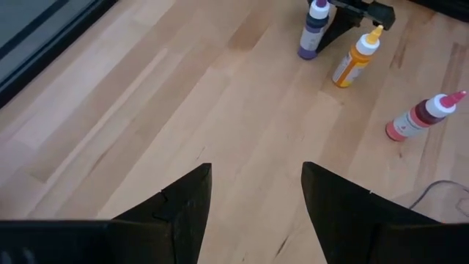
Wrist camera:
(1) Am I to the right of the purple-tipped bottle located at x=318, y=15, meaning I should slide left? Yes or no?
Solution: No.
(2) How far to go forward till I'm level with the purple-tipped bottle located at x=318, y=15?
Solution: 29.5 cm.
